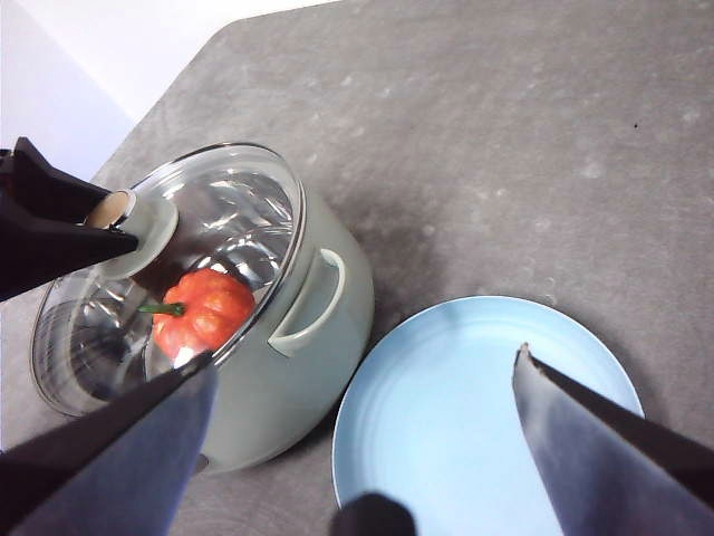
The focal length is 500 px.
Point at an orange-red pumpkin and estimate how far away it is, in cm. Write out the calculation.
Position in the image: (203, 309)
Edges: (161, 351), (234, 278)
Apparent size = √((234 - 161)² + (351 - 278)²) = 103 px
Real size ≈ 7.7 cm
Distance from the camera = focal length · real size / apparent size = 500 · 7.7 / 103 = 37.4 cm
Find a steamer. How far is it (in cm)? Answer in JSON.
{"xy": [302, 381], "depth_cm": 34.0}
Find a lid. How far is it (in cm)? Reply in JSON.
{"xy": [240, 218], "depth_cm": 45.6}
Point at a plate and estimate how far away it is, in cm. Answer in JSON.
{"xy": [469, 414], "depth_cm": 35.3}
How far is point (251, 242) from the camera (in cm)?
47.0
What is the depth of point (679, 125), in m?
0.408
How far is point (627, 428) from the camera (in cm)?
9.1
